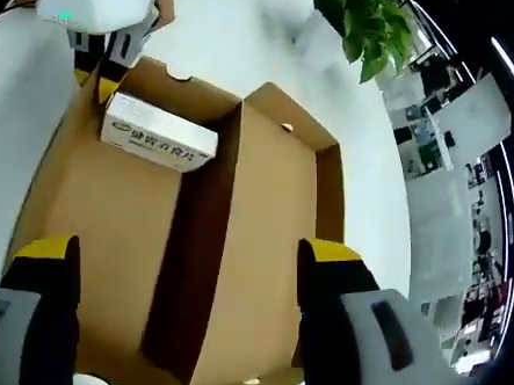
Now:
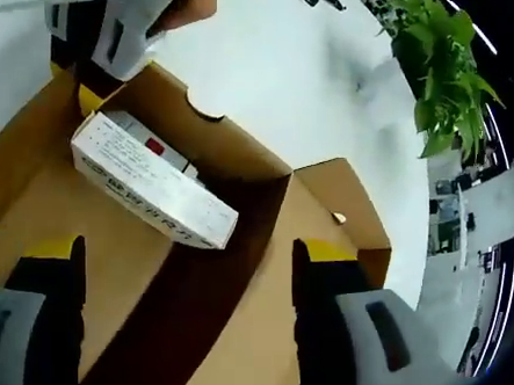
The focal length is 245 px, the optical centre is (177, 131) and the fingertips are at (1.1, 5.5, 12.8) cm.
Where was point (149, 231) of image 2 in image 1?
[164, 169]
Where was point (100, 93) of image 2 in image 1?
[115, 80]
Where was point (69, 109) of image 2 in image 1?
[92, 100]
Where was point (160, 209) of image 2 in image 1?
[169, 138]
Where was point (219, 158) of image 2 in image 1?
[195, 105]
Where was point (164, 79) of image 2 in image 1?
[150, 64]
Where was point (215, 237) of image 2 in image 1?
[208, 149]
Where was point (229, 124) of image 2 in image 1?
[195, 81]
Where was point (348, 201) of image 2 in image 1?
[287, 112]
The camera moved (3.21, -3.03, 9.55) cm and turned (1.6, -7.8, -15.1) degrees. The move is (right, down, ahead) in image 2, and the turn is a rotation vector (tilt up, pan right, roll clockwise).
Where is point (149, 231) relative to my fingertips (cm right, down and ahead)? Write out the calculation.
Match in image 1: (164, 169)
Lens distortion: too large to triangulate
Depth by eye ≈ 18.9 cm
Right of the camera ≈ -2.3 cm
Down from the camera ≈ 8.3 cm
Offset = (right, down, depth) - fingertips = (-2.3, 8.3, 18.9) - (1.1, 5.5, 12.8) = (-3.4, 2.8, 6.1) cm
Between the fingers? no
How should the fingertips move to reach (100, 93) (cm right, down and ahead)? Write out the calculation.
Match in image 1: (115, 80)
Lens distortion: small
With the camera's turn undone = (115, 80) rotated by (-1.6, 7.8, 15.1) degrees = (163, 78)
Disparity in x = 163 - 100 = 63 px
Pixels from centre = 163 - 177 = -14 px
Depth = (focal length · move right - pixels from centre · move ahead) / disparity = (245 · 3.21 - (-14) · 9.55) / 63 = (786.45 - (-133.7)) / 63 = 920.15 / 63 = 14.6 cm
Right of the camera ≈ -4.8 cm
Down from the camera ≈ -2.4 cm
Offset = (right, down, depth) - fingertips = (-4.8, -2.4, 14.6) - (1.1, 5.5, 12.8) = (-5.9, -7.9, 1.8) cm
Between the fingers? no
